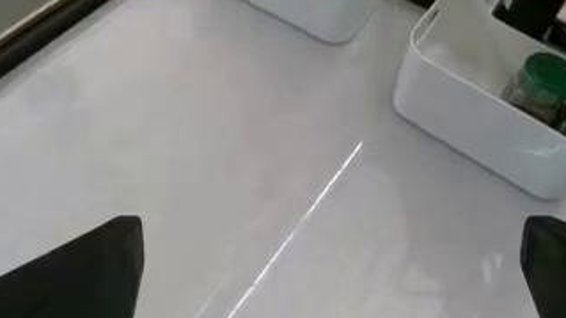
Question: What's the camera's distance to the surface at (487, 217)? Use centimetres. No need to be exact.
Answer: Close to 50 cm.

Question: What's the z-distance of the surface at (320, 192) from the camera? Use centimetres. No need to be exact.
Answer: Somewhere near 48 cm.

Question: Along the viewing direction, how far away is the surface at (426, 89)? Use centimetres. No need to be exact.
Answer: I'd say 50 cm.

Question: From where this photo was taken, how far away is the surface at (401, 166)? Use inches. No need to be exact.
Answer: 20 in.

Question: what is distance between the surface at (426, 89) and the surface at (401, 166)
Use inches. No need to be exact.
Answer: Somewhere around 3 in.

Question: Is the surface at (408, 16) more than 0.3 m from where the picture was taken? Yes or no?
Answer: yes

